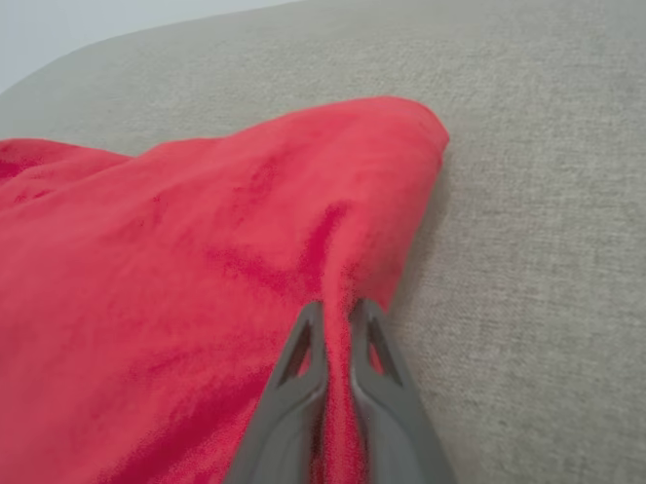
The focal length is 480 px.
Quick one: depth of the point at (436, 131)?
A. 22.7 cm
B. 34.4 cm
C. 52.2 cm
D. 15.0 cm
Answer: D. 15.0 cm
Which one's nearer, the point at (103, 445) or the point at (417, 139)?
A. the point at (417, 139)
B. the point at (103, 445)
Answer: B. the point at (103, 445)
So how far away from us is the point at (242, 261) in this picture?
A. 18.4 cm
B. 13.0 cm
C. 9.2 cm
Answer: B. 13.0 cm
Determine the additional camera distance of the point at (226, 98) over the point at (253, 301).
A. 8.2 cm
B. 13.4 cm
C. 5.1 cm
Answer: B. 13.4 cm
